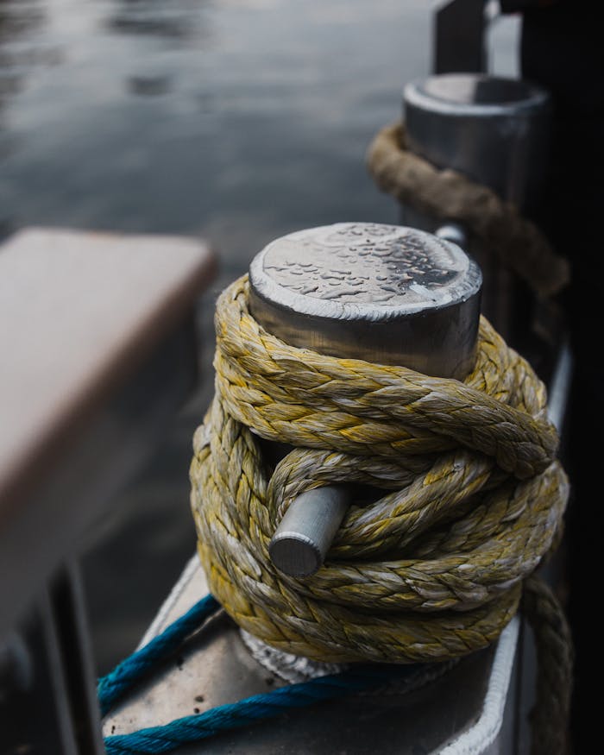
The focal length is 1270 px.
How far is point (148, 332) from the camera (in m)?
0.484
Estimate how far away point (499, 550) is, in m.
0.871
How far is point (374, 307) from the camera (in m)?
0.832
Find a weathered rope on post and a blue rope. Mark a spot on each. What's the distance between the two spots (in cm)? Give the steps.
Weathered rope on post: at (416, 518), depth ≈ 83.4 cm
Blue rope: at (153, 653), depth ≈ 94.9 cm
Offset in the image plane ≈ 21.8 cm
Depth offset = 94.9 − 83.4 = 11.5 cm
Total distance = √(offset in the image plane² + depth offset²) = √(21.8² + 11.5²) = 24.6 cm
